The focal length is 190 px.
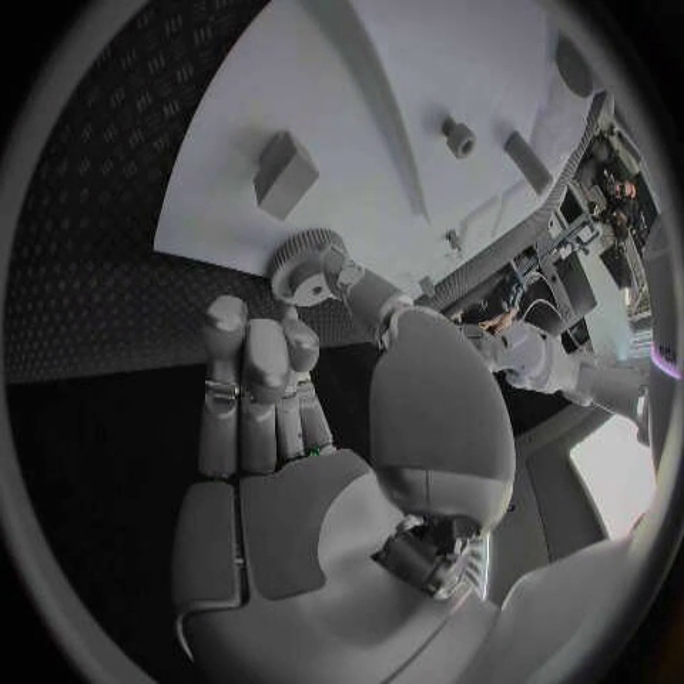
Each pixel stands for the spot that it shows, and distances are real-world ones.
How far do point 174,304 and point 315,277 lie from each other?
0.11 m

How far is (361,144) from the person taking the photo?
0.08 metres

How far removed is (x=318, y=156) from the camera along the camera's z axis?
2.97 inches

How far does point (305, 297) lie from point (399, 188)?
0.296 feet

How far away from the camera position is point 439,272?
0.29m

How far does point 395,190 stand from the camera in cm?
11.2

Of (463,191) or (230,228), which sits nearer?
(230,228)

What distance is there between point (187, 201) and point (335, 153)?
0.237 feet

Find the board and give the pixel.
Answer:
(358, 87)

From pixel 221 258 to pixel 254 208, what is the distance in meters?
0.03

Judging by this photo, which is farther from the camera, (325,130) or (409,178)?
(409,178)

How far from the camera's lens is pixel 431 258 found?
23.1cm

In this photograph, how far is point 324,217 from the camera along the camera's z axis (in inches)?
4.39

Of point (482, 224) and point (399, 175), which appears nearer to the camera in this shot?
point (399, 175)

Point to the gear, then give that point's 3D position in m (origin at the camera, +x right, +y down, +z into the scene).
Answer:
[305,264], at (-0.020, -0.040, 0.119)

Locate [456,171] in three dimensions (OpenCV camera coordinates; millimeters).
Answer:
(82, -93, 96)

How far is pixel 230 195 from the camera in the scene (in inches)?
2.85

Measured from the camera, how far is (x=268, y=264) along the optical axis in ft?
0.41

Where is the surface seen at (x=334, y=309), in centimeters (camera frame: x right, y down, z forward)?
(-0.3, -3.4, 25.6)
